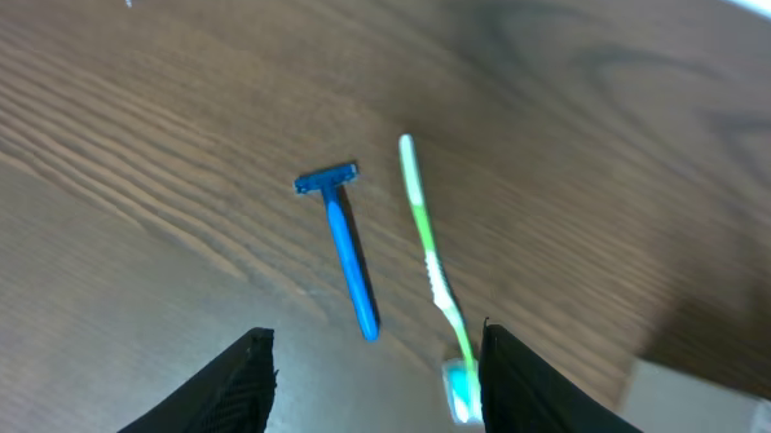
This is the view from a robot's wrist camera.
The razor at (346, 252) lies roughly 17.4 cm from the fingertips.
In the gripper's camera frame, the direction toward the container at (701, 401) is down.
The lateral shift required before the jaws line up with the toothbrush at (432, 272) is 4.2 cm right.
The off-center distance of the container at (701, 401) from the gripper centerline is 17.8 cm right.
Only counting the approach direction, the container at (701, 401) is forward of the fingertip plane by 8.2 cm.
Only counting the approach direction, the toothbrush at (432, 272) is forward of the fingertip plane by 15.5 cm.
